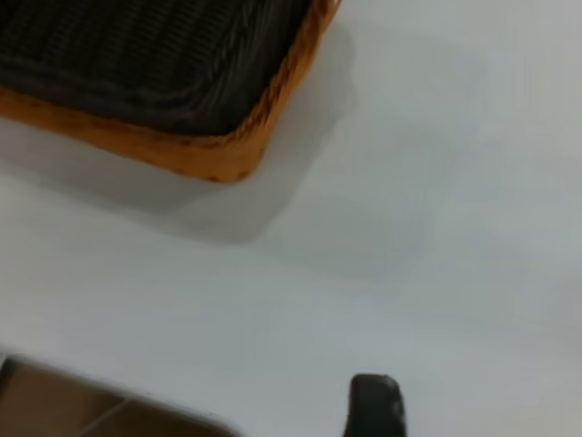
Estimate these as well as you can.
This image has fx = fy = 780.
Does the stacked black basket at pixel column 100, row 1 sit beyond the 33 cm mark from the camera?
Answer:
yes
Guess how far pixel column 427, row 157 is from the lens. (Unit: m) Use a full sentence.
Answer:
Pixel column 427, row 157 is at a depth of 0.541 m.
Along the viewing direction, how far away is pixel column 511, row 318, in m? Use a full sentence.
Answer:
The camera sees pixel column 511, row 318 at a depth of 0.485 m.
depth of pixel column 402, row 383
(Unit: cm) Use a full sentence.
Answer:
The distance between the lens and pixel column 402, row 383 is 47.4 cm.
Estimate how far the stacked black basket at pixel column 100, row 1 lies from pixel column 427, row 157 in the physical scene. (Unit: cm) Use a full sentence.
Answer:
A straight line from pixel column 427, row 157 to the stacked black basket at pixel column 100, row 1 would be 28.9 cm long.
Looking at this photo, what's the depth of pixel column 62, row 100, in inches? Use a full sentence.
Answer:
The distance from the camera to pixel column 62, row 100 is 18.7 in.
